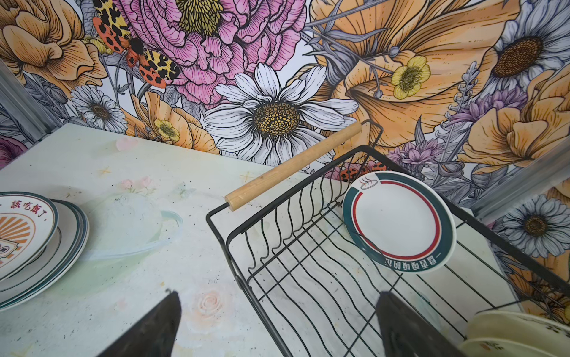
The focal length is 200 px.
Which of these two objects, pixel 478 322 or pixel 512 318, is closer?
pixel 512 318

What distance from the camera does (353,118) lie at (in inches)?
16.22

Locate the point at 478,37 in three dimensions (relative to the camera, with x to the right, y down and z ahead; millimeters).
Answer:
(292, -209, 294)

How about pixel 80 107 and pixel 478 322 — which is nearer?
pixel 478 322

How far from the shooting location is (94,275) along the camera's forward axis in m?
0.34

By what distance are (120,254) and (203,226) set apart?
0.15 meters

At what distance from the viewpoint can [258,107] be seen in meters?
0.43

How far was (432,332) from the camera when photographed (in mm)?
63

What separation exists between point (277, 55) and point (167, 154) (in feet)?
1.18

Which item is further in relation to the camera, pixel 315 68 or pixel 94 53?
pixel 94 53

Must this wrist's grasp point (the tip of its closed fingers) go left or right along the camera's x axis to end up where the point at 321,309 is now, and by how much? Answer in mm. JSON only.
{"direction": "right", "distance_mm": 73}

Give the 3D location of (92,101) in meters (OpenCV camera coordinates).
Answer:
(-0.452, -0.200, 0.483)

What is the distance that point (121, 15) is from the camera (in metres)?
0.34

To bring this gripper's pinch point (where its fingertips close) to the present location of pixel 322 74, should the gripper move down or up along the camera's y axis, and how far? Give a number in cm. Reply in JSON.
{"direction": "up", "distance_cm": 24.4}

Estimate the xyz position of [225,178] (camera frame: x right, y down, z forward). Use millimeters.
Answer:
(-133, -23, 488)

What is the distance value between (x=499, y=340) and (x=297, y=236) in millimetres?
304

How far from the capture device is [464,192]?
1.686ft

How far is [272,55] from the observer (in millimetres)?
351

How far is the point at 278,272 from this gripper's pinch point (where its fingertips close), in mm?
290

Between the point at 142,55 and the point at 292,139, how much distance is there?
33.6 centimetres

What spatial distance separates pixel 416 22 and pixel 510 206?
472mm

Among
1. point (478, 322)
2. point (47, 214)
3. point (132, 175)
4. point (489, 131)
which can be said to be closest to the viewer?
point (478, 322)

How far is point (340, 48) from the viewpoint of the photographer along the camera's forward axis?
1.078 feet

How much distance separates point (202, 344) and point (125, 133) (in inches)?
20.94

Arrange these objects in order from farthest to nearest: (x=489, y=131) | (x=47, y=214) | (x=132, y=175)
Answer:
(x=132, y=175) → (x=489, y=131) → (x=47, y=214)

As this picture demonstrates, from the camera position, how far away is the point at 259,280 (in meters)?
0.36

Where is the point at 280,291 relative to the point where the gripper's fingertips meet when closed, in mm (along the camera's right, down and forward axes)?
(4, 117, 257)
